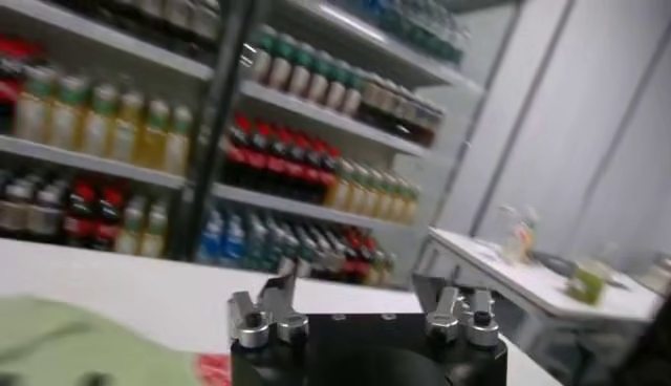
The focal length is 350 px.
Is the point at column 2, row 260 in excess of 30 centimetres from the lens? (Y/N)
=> Y
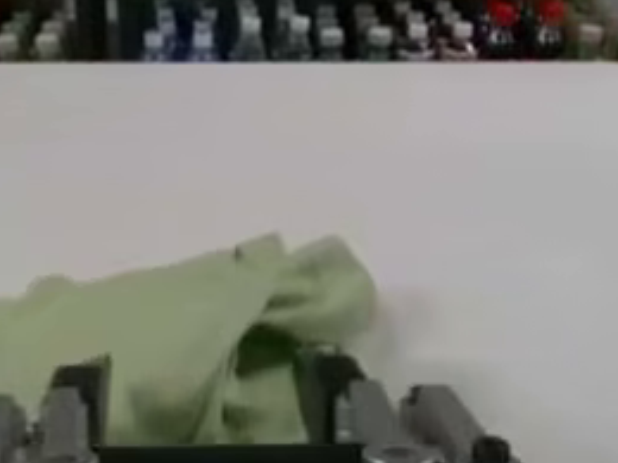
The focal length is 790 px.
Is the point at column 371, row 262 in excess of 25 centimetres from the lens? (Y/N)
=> Y
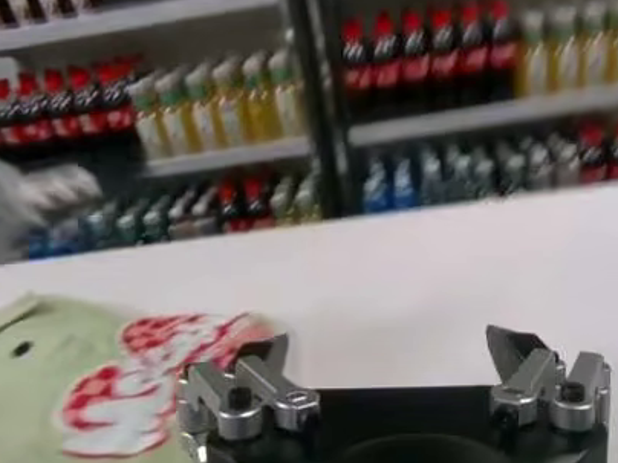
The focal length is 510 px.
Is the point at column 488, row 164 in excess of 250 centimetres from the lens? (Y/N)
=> N
